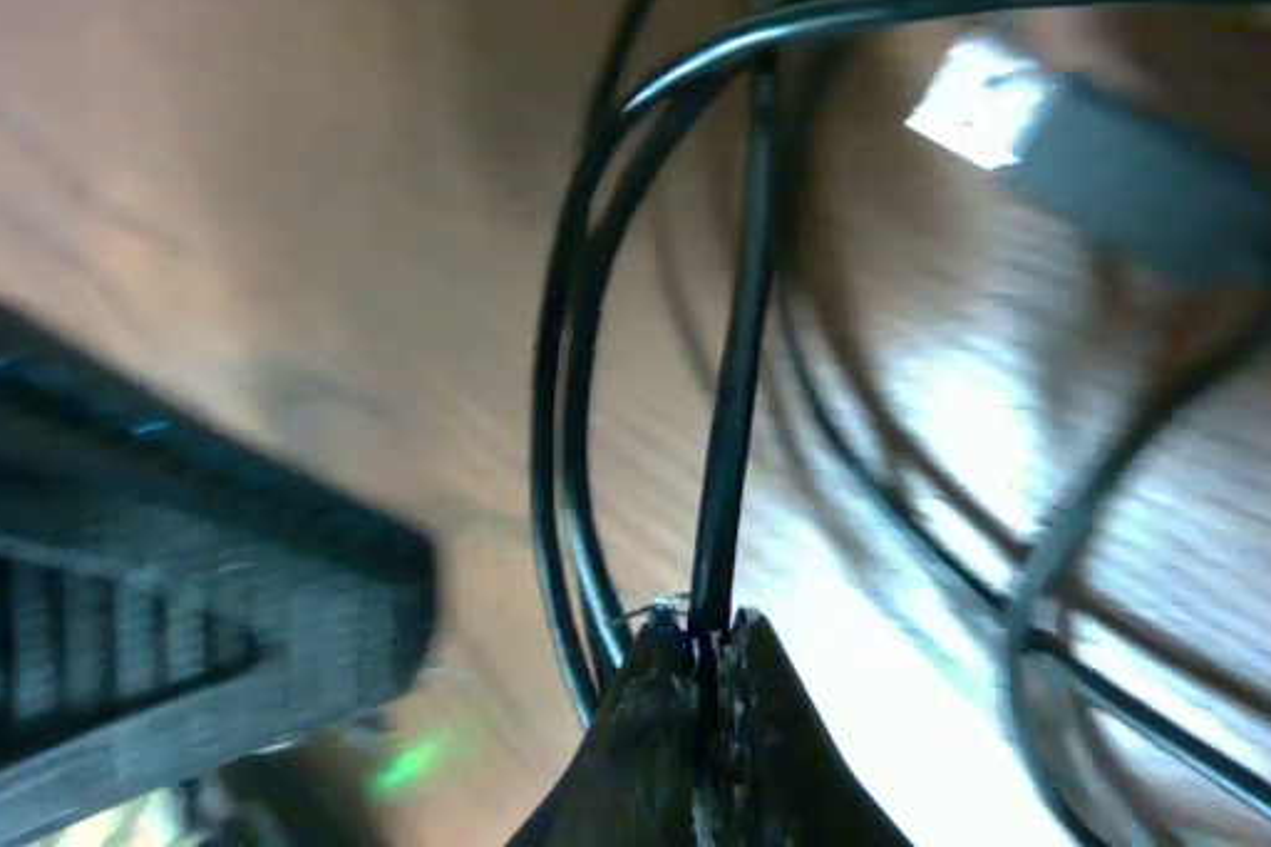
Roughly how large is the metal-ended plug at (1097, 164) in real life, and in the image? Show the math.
Actual size ≈ 5.3 cm
Edge pixels: (932, 85), (1265, 245)
Apparent size = √((1265 - 932)² + (245 - 85)²) = 369 px
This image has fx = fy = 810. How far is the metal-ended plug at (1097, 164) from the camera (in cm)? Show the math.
Distance = focal length × actual size / apparent size = 810 × 5.3 / 369 = 11.6 cm
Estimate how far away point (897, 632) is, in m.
0.153
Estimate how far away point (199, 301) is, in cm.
32.4
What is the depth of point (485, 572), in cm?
23.4
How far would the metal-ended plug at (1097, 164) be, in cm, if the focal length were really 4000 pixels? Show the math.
Distance = focal length × actual size / apparent size = 4000 × 5.3 / 369 = 57.5 cm
